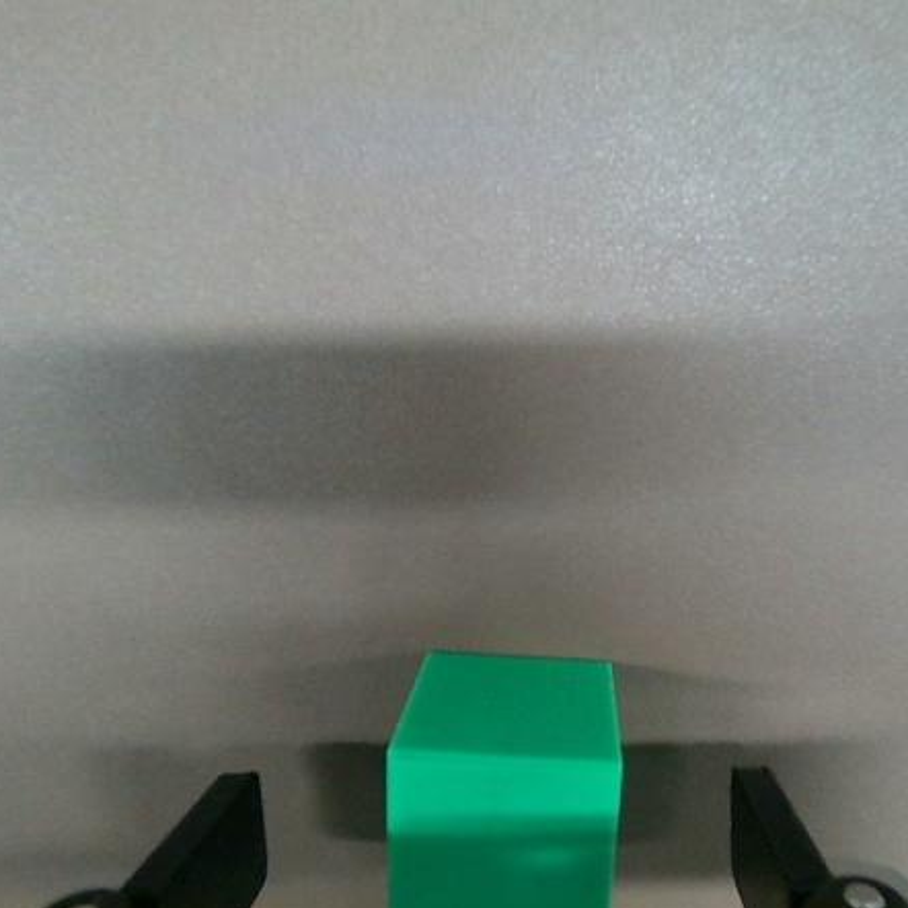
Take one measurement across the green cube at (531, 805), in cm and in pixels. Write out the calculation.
Real size ≈ 3.5 cm
Edge pixels: (386, 797), (618, 810)
Apparent size = √((618 − 386)² + (810 − 797)²) = 232 px
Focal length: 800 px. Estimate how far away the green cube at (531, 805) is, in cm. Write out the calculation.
Distance = focal length × real size ÷ apparent size = 800 × 3.5 ÷ 232 = 12.1 cm
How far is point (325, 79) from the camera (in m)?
0.124
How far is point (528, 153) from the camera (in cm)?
12.6
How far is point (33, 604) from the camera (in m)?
0.148
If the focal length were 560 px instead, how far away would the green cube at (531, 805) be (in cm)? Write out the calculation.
Distance = focal length × real size ÷ apparent size = 560 × 3.5 ÷ 232 = 8.4 cm
